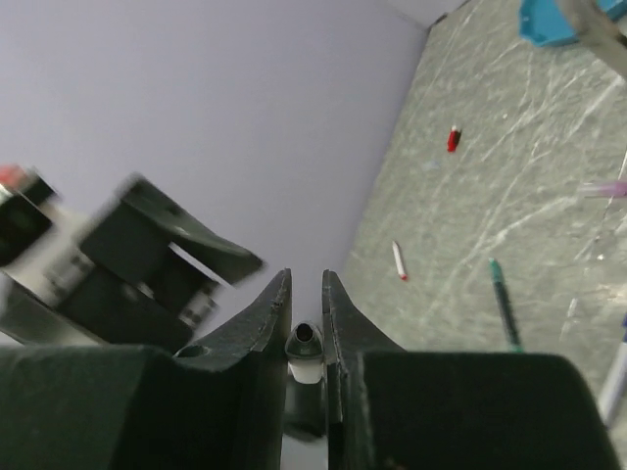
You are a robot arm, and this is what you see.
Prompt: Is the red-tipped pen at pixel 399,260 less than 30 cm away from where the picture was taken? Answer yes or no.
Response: no

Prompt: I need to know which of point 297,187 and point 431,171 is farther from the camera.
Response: point 297,187

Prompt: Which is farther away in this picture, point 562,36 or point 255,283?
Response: point 255,283

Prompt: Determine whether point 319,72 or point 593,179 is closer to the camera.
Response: point 593,179

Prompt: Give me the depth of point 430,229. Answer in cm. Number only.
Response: 59.1

